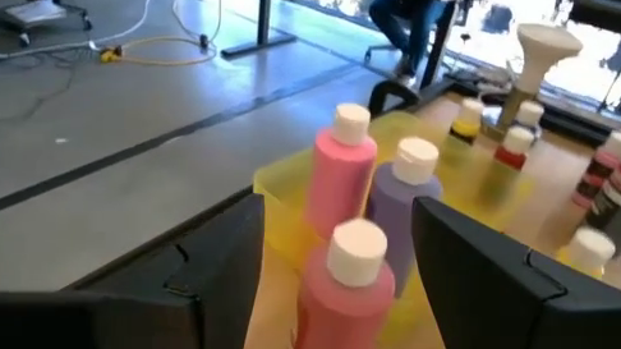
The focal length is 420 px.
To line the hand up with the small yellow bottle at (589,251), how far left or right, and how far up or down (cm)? 21.4 centimeters to the right / 13.3 centimeters down
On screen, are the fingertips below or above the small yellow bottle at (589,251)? above
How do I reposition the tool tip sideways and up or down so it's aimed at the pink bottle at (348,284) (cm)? 1.4 centimeters to the right / 8.2 centimeters down
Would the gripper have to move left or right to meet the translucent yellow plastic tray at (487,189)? right
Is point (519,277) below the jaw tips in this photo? yes
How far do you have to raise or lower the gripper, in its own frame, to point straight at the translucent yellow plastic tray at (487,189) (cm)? 16.2 centimeters down
